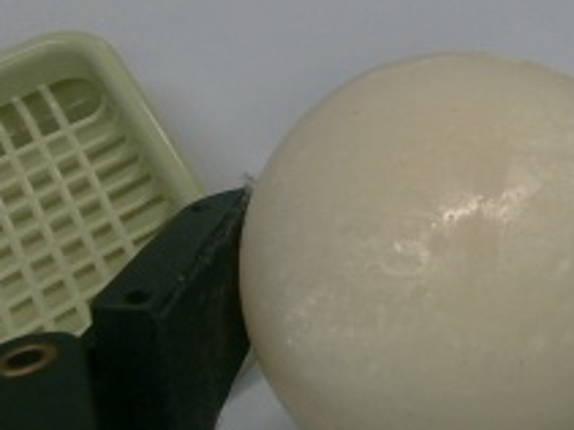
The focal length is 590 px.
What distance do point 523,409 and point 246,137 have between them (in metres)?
0.164

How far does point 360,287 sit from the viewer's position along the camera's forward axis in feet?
0.233

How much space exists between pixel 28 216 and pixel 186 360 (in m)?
0.134

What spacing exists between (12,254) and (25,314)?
2.0 centimetres

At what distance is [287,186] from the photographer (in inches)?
3.20

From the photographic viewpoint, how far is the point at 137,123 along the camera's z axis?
18.3 centimetres

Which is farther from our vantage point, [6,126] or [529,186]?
[6,126]

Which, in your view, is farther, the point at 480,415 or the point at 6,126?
the point at 6,126

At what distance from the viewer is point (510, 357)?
64 millimetres

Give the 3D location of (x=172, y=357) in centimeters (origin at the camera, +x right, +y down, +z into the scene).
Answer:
(-1.2, 1.6, 7.1)

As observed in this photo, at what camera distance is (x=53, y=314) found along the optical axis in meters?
0.173

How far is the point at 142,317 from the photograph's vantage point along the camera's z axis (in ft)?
0.225

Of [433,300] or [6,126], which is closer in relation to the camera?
[433,300]

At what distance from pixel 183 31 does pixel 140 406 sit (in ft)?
0.658

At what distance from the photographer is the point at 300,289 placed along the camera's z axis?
75mm

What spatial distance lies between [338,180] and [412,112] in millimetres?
13

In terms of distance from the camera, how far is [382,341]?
0.069 meters

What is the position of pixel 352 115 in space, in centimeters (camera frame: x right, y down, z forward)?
(0.9, -1.4, 8.1)

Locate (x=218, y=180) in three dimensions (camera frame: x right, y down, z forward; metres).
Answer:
(-0.022, -0.012, 0.207)

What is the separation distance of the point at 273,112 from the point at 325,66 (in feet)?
0.095

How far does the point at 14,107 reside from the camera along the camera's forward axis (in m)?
0.209
